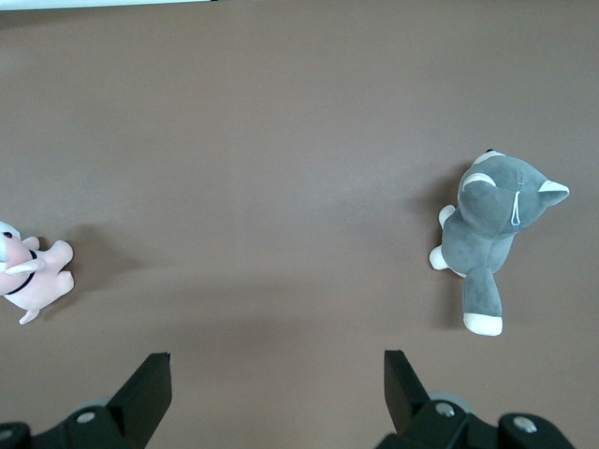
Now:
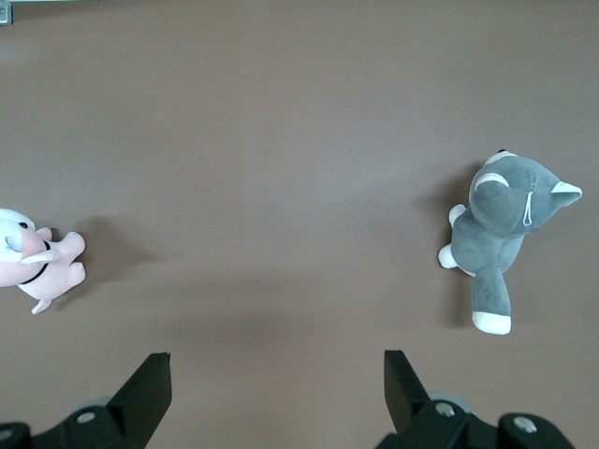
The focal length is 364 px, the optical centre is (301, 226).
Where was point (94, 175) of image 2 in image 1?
[82, 183]
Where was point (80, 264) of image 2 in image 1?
[68, 273]
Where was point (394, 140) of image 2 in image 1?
[382, 142]
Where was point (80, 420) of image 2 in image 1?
on the gripper
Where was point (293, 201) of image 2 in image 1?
[282, 205]
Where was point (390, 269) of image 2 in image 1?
[381, 272]
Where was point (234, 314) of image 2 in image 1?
[225, 320]
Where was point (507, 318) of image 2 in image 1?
[498, 319]
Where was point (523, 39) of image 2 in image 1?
[509, 39]
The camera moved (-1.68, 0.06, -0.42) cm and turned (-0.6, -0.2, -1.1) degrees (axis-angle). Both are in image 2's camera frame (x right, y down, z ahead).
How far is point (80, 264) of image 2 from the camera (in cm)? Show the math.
Match in image 1: (68, 273)
Lens distortion: small
With the camera's turn undone = (68, 273) rotated by (0.6, 0.2, 1.1) degrees = (69, 265)
Parallax in x = 69 − 80 = -11 px
Pixels from centre = 69 − 301 = -232 px
Depth = (focal length × move right − pixels from centre × move ahead) / parallax = (364 × (-1.68) − (-232) × (-0.42)) / (-11) = (-611.52 − 97.44) / (-11) = -708.96 / (-11) = 64.5 cm
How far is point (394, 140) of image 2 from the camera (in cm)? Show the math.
Match in image 1: (382, 142)
Lens distortion: small
With the camera's turn undone = (382, 142) rotated by (0.6, 0.2, 1.1) degrees = (385, 139)
Parallax in x = 385 − 394 = -9 px, too small to triangulate
Depth by eye ≈ 63.5 cm
